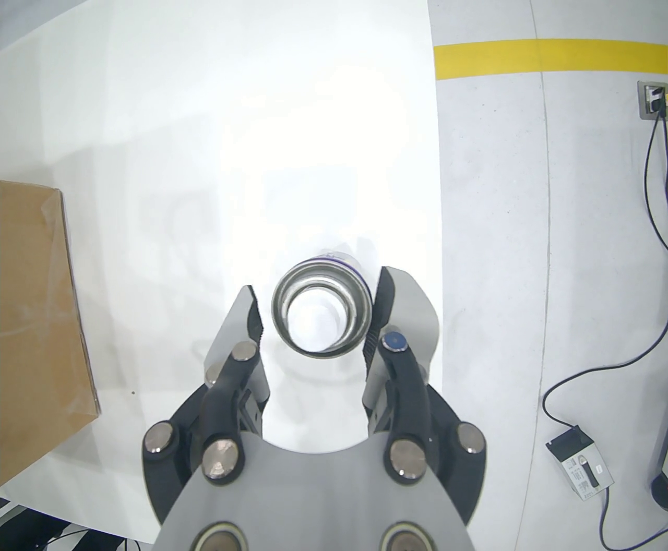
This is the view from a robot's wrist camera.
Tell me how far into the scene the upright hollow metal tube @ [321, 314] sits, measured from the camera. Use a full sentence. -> The depth of the upright hollow metal tube @ [321, 314] is 9.6 cm.
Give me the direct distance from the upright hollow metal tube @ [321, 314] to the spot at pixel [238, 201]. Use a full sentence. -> From the upright hollow metal tube @ [321, 314] to the spot at pixel [238, 201] it is 14.3 cm.
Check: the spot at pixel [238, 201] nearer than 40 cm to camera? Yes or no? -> yes
